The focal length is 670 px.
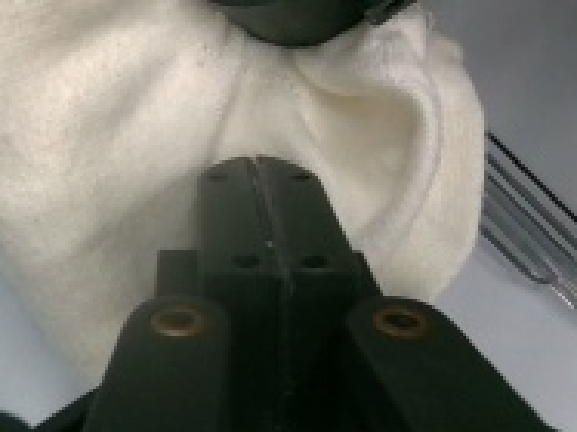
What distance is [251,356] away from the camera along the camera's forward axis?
0.235ft

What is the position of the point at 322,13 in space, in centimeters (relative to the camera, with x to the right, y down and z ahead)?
(0.5, -2.9, 9.5)

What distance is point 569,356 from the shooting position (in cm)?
14.0

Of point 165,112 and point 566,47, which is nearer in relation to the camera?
point 165,112

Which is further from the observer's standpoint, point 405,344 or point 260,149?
point 260,149

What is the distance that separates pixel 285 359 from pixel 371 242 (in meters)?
0.026

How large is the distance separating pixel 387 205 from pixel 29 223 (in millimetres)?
47

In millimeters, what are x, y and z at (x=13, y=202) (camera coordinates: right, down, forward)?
(-35, -2, 83)

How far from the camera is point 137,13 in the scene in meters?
0.089

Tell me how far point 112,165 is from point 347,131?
33mm

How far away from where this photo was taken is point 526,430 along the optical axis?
55 mm

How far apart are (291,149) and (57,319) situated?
0.131 feet

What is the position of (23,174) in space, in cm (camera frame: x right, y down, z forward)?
(-3.4, -0.5, 8.2)

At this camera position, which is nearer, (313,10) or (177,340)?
(177,340)

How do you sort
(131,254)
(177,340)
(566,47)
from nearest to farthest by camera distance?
(177,340) < (131,254) < (566,47)

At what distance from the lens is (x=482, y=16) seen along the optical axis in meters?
0.148

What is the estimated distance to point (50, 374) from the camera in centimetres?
10.5

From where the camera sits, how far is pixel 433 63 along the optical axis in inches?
3.70

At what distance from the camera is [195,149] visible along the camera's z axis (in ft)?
0.300

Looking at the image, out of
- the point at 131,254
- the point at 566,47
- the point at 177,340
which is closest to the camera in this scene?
the point at 177,340

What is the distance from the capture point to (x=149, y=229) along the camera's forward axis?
89 mm

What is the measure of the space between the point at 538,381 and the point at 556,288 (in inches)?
0.72
